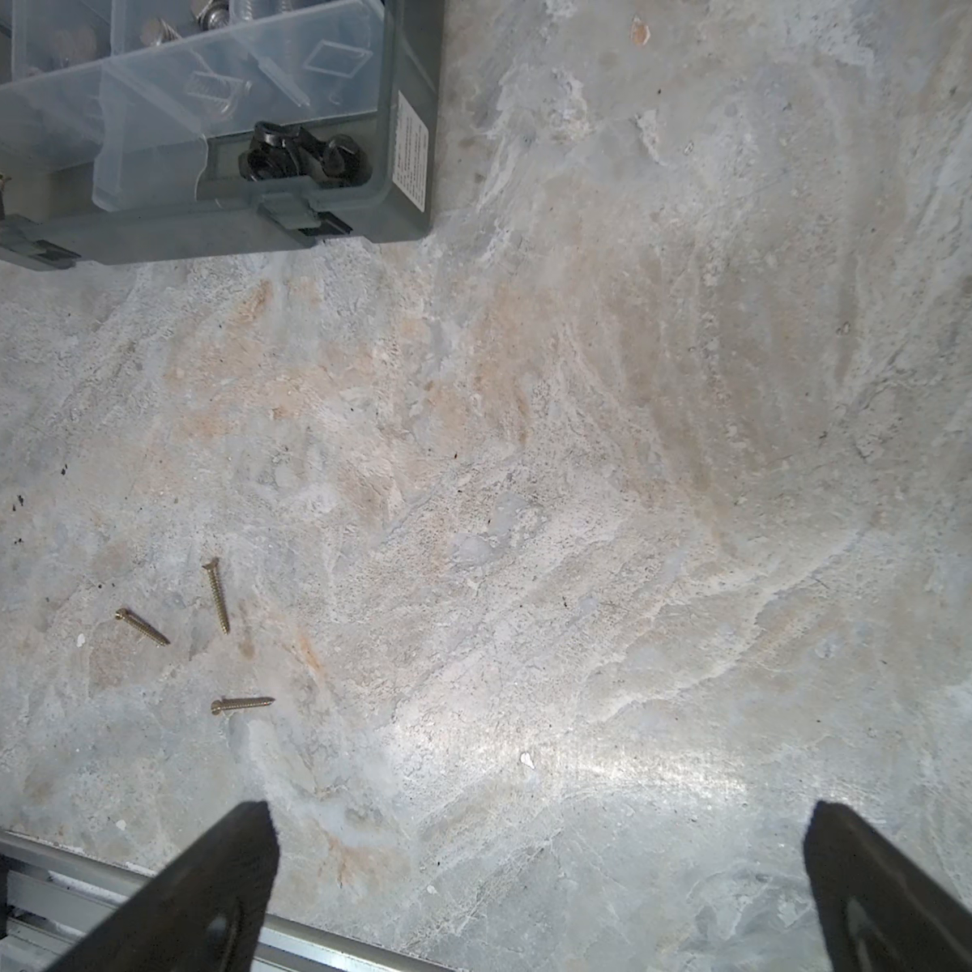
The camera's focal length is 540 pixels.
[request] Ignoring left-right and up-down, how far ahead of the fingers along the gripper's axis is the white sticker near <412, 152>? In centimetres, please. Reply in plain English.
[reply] 22.1 centimetres in the pointing direction.
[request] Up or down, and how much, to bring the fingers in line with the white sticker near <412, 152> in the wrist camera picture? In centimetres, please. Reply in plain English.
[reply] Around 11.6 centimetres up, I think.
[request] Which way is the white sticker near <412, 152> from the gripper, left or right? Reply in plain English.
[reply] Left.
